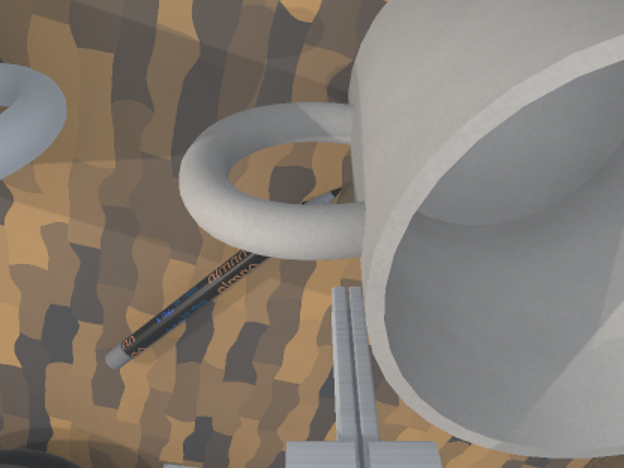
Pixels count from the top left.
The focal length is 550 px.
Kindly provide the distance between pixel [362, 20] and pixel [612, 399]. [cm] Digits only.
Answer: 10.9
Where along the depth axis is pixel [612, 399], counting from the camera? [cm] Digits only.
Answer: 11.4
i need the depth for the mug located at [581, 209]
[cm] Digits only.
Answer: 16.2
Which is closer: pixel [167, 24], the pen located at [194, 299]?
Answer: pixel [167, 24]
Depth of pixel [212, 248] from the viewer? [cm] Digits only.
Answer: 18.8
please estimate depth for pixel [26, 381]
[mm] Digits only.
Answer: 227
